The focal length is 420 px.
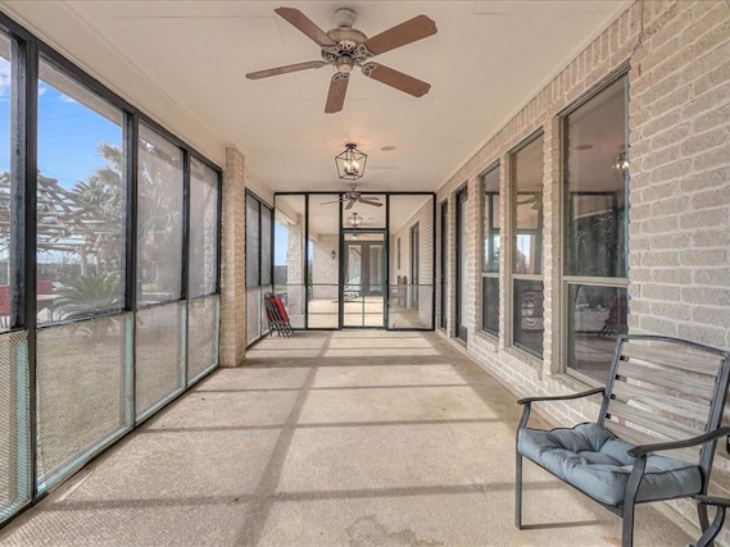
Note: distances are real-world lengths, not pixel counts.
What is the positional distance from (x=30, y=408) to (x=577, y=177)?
3816 millimetres

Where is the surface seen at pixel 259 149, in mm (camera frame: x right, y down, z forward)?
(-1318, -1554, 5248)

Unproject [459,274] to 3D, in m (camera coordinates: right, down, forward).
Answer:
(1.53, 0.02, 6.90)

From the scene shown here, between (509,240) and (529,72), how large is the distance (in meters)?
1.70

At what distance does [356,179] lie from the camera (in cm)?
687

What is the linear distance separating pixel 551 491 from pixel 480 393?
1.77 metres

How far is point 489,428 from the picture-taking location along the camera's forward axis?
3.24m

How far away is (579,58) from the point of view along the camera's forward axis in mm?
3000

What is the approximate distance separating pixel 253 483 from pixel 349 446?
2.39 ft

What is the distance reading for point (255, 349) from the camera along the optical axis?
6.28m

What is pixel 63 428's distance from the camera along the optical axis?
2386 mm

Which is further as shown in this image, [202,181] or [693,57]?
[202,181]

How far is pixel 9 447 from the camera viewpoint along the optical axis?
79.0 inches

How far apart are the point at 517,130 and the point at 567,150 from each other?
32.3 inches

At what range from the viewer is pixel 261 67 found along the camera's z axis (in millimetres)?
3144

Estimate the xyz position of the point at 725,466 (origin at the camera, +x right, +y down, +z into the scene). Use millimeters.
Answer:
(1531, 824, 1839)

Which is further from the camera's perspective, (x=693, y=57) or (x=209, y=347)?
(x=209, y=347)

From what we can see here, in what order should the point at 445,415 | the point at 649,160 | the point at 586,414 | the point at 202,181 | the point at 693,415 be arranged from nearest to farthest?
the point at 693,415 → the point at 649,160 → the point at 586,414 → the point at 445,415 → the point at 202,181

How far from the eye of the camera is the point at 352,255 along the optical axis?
9925mm

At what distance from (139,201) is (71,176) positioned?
29.1 inches

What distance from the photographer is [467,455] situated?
2.77m

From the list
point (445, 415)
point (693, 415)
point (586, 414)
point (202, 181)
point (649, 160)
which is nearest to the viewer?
point (693, 415)

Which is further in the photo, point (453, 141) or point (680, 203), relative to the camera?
point (453, 141)
